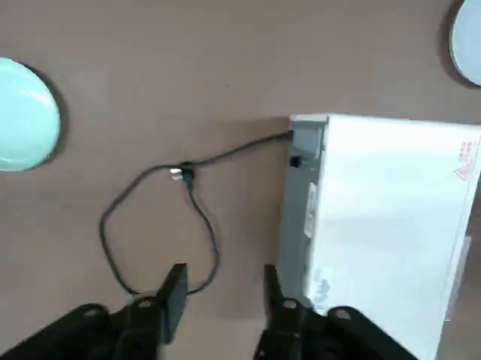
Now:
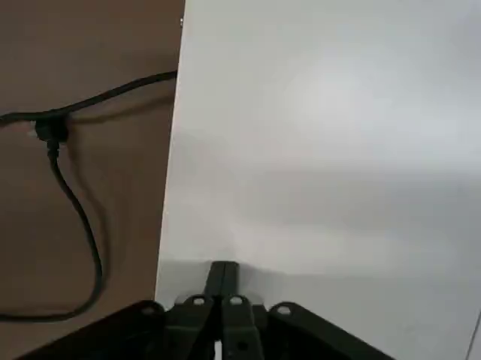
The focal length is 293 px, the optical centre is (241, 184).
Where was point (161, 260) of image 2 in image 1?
[315, 247]
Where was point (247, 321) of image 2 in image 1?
on the gripper
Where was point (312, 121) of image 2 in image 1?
[377, 184]
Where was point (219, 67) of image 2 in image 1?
[340, 166]
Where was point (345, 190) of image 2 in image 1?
[391, 211]
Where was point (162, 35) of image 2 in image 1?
[254, 109]
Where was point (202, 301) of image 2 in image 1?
on the gripper
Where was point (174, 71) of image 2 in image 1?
[265, 132]
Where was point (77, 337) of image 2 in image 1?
on the gripper
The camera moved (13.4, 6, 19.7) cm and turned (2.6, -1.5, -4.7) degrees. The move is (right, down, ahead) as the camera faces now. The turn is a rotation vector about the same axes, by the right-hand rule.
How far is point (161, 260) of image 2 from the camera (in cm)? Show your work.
In image 1: (315, 247)
Lens distortion: small
With the camera's turn undone = (315, 247) rotated by (-2.6, 1.5, 4.7) degrees = (318, 268)
Shift in x = 318 − 161 = 157 px
Pixels from centre = 318 − 241 = 77 px
Depth = (focal length × move right − pixels from centre × move ahead) ÷ shift = (293 × 13.4 − 77 × 19.7) ÷ 157 = (3926.2 − 1516.9) ÷ 157 = 2409.3 ÷ 157 = 15.3 cm
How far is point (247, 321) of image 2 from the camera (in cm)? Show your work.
In image 1: it moves with the camera, so can't triangulate
Depth by eye ≈ 9.4 cm
